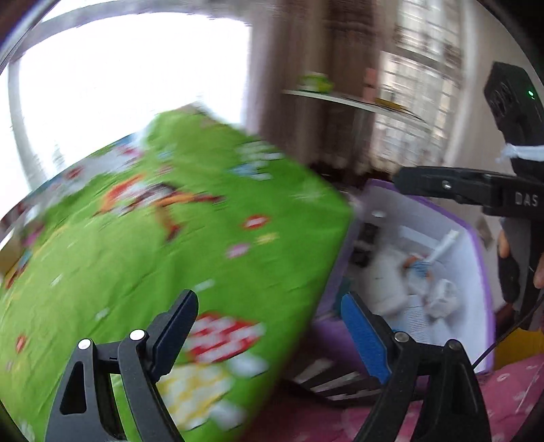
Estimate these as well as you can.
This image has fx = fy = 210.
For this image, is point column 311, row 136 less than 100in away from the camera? Yes
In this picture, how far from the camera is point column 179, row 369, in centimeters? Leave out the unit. 13.5
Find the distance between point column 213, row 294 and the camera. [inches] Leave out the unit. 7.5
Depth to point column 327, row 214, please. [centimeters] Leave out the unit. 27.7
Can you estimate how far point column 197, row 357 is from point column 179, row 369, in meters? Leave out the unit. 0.019
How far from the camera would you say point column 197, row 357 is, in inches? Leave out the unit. 5.7
